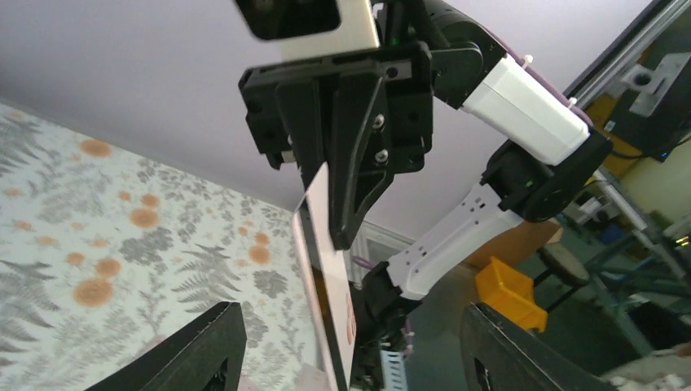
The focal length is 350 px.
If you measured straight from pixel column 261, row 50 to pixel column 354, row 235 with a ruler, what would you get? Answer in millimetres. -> Approx. 570 mm.
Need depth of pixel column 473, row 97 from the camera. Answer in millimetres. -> Approx. 290 mm.
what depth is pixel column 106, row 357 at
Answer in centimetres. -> Approx. 40.1 cm.
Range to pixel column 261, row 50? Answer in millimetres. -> Approx. 622 mm.
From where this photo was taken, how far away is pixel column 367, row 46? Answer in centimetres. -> Approx. 18.0 cm.
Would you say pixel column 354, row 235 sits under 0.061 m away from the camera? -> Nope.
